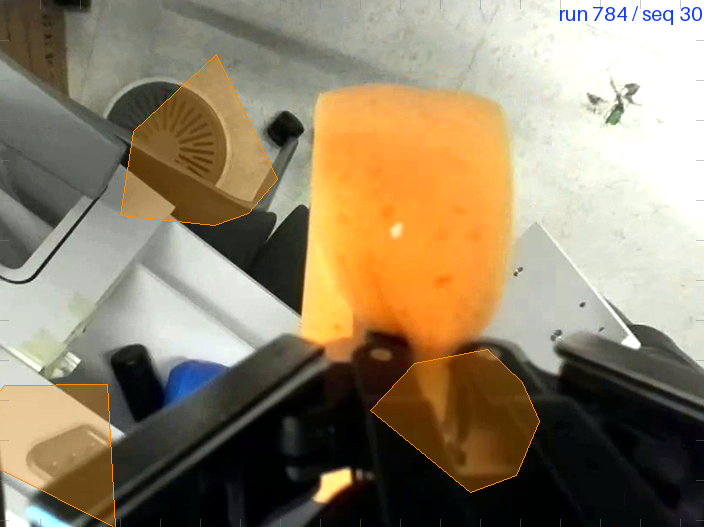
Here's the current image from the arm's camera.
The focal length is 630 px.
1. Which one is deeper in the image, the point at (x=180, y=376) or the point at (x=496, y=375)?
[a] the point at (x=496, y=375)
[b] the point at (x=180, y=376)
b
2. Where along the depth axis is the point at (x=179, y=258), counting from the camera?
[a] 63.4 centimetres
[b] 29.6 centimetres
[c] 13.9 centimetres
a
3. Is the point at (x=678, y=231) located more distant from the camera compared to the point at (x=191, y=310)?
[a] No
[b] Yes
b
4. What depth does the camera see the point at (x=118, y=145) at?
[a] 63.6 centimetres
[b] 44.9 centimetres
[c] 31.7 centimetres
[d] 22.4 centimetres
b
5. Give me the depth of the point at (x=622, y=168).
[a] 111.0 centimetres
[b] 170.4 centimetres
a
